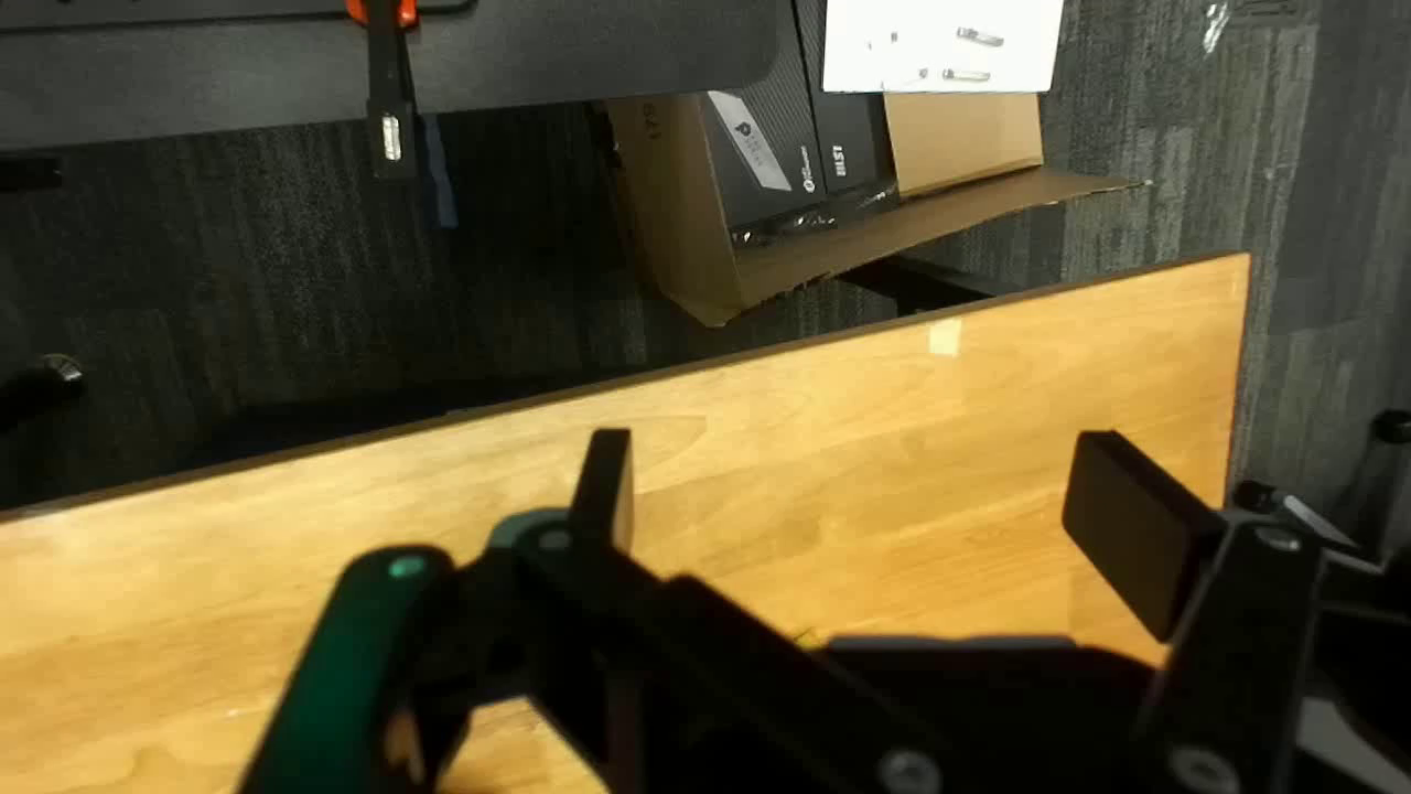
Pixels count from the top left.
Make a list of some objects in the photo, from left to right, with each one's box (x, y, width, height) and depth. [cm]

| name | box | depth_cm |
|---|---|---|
| cardboard box | [606, 95, 523, 231] | 105.4 |
| black product box | [701, 0, 125, 228] | 99.6 |
| black product box | [794, 0, 101, 195] | 101.5 |

